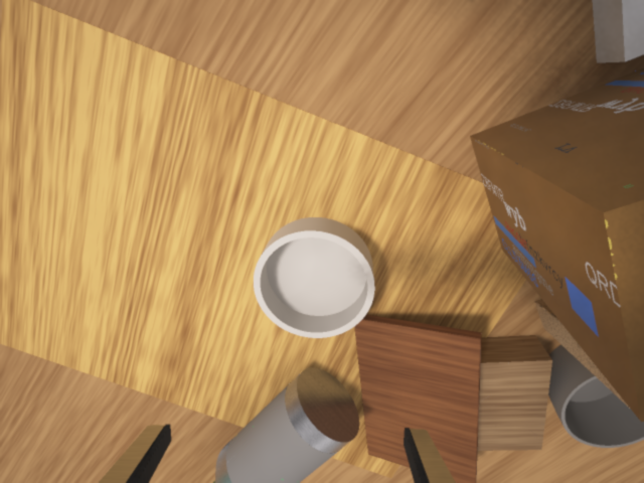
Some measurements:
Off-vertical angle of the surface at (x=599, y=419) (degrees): 6°
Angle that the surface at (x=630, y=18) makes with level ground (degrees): 22°
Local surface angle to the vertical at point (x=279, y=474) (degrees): 89°
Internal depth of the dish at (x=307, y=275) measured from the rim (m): 0.022 m
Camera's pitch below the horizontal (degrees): 67°
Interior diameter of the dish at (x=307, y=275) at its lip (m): 0.075 m
